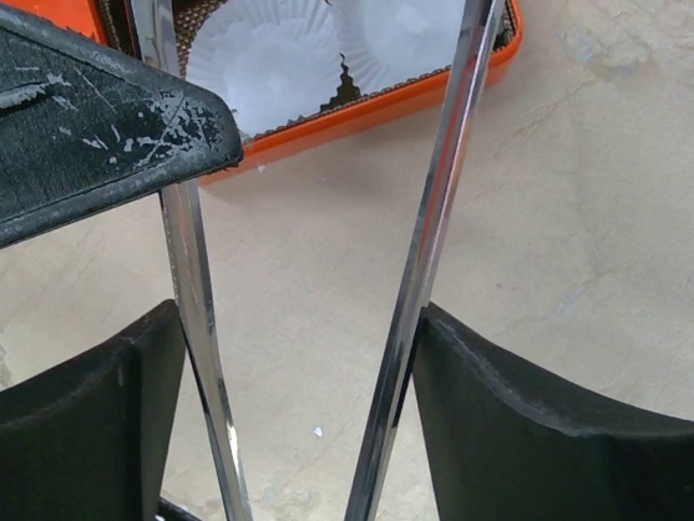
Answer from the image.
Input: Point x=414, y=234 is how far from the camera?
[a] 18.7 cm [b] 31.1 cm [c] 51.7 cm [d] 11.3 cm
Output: b
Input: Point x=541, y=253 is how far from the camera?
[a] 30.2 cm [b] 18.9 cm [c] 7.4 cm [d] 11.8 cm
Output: a
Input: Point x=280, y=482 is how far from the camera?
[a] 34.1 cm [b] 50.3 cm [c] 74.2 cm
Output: a
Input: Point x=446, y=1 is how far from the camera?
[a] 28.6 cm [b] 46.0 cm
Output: a
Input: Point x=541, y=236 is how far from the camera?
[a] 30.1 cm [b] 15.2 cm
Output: a
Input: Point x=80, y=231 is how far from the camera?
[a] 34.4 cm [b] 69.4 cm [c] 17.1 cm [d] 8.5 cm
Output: a
